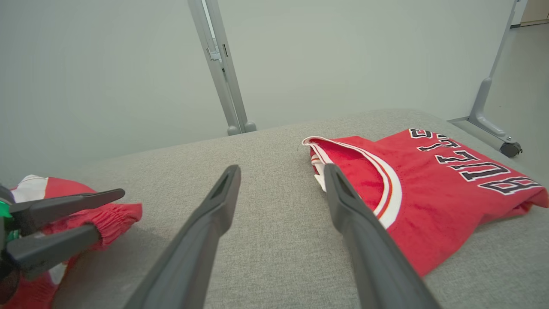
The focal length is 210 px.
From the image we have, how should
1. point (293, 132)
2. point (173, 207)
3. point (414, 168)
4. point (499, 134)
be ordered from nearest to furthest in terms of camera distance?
1. point (414, 168)
2. point (173, 207)
3. point (293, 132)
4. point (499, 134)

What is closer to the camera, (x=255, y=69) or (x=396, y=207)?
(x=396, y=207)

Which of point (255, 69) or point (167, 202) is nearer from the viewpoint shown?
point (167, 202)

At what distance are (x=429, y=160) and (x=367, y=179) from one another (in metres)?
0.078

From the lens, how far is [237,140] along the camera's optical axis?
1.303 feet

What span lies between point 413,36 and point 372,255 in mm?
813

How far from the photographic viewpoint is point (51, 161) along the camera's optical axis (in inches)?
28.13

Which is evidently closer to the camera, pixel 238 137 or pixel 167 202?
pixel 167 202

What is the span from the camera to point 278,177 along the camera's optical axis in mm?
278

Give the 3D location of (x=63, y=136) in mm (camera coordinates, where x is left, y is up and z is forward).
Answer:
(711, 63, 673)

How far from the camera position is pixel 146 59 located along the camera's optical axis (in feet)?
1.935

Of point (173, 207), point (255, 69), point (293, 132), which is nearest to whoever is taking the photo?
point (173, 207)

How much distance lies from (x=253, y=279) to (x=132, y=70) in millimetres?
680

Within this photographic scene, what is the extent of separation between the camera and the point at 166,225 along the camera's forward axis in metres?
0.237

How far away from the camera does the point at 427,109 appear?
790mm

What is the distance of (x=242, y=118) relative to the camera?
2.397 ft

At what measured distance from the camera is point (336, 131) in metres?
0.361

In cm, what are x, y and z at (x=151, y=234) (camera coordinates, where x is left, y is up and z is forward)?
(13.8, -8.8, 23.1)

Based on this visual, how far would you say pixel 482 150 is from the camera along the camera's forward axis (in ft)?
0.944

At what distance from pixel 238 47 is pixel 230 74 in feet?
0.263

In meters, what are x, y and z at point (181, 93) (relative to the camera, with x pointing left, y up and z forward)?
(0.293, 0.192, 0.655)

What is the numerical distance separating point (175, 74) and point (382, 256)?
703 mm

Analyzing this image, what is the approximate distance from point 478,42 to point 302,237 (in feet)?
3.039
